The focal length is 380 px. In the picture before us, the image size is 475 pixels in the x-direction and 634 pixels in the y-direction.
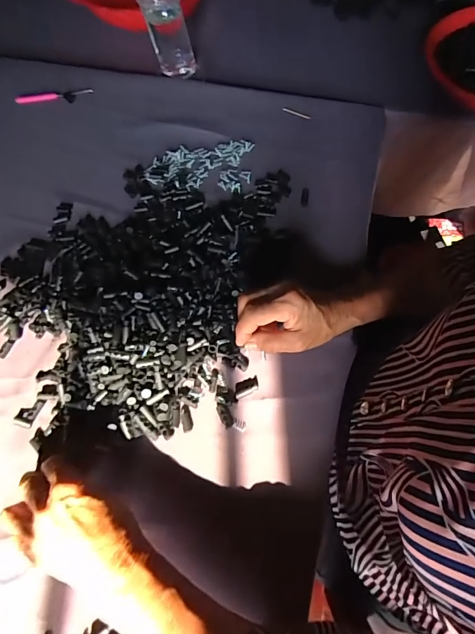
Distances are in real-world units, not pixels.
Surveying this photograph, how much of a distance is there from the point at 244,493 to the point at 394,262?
0.289m

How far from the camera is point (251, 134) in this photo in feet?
1.779

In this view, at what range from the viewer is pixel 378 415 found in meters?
0.348

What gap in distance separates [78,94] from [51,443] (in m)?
0.520

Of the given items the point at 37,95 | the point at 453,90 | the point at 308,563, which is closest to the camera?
the point at 308,563

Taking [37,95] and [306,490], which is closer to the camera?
[306,490]

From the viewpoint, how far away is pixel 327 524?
467 mm

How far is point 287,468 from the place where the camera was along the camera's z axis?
0.395m

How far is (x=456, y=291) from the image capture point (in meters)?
0.378

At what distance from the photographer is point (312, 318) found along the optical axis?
1.215 feet

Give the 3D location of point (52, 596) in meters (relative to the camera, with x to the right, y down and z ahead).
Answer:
(-0.158, 0.242, 0.396)

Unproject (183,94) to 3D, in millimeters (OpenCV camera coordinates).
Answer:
(-83, -354, 584)

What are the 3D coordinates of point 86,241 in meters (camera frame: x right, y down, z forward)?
(-0.189, -0.101, 0.510)

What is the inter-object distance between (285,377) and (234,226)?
0.197 m

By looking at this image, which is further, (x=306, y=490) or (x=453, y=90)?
(x=453, y=90)

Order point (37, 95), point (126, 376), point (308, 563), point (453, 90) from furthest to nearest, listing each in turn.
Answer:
1. point (37, 95)
2. point (453, 90)
3. point (126, 376)
4. point (308, 563)

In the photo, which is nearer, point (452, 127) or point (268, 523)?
point (268, 523)

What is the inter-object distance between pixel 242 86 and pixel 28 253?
0.402 meters

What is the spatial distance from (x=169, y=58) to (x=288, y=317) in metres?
0.539

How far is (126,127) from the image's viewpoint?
0.576 meters

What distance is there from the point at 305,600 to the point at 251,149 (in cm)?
51.0

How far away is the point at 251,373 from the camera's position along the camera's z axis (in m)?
0.427

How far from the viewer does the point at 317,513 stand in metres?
0.385
